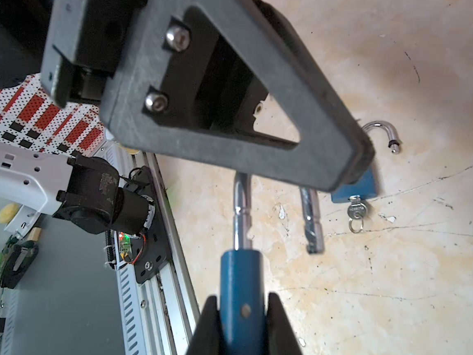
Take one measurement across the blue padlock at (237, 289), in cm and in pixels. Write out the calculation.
Physical size ≈ 1.2 cm
Edges: (220, 289), (264, 289)
Apparent size = 264 − 220 = 44 px
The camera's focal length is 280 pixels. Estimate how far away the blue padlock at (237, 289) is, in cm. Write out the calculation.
Depth = focal length × physical size / apparent size = 280 × 1.2 / 44 = 7.6 cm
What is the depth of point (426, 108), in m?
0.290
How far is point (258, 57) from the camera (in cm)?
7.9
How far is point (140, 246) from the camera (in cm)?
44.4
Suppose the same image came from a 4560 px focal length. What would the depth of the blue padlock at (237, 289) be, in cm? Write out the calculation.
Depth = focal length × physical size / apparent size = 4560 × 1.2 / 44 = 124.4 cm
